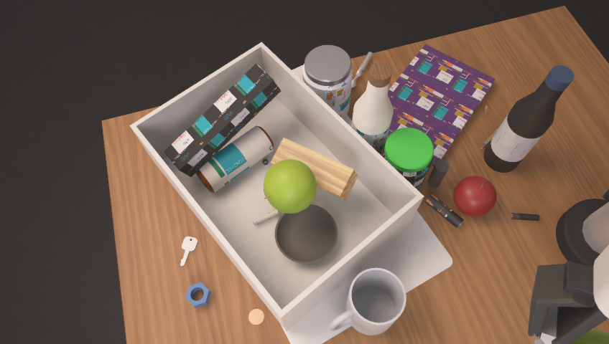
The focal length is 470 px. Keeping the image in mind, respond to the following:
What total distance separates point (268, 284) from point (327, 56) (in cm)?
38.1

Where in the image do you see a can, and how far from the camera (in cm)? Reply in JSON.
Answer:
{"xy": [235, 158], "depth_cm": 77.2}

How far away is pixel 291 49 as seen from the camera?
1.977 m

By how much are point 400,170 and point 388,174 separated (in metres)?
0.023

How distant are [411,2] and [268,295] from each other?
1.820m

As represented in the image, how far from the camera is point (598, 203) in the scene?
0.739 meters

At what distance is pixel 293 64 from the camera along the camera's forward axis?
1.940m

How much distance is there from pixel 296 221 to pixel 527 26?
0.634 metres

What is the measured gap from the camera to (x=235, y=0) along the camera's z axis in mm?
2115

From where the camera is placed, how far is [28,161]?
5.775ft

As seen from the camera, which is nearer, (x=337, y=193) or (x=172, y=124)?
(x=337, y=193)

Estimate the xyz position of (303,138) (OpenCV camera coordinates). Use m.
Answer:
(-0.002, -0.061, 0.844)

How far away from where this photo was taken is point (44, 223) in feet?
5.393

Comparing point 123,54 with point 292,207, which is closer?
point 292,207

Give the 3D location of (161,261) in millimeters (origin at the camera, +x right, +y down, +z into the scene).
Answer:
(-231, 145, 750)

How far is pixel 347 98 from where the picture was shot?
80.9cm

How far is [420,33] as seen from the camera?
1.998 meters

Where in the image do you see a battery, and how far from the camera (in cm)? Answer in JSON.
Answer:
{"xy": [444, 211], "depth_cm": 75.9}

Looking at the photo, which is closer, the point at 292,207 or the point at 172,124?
the point at 292,207
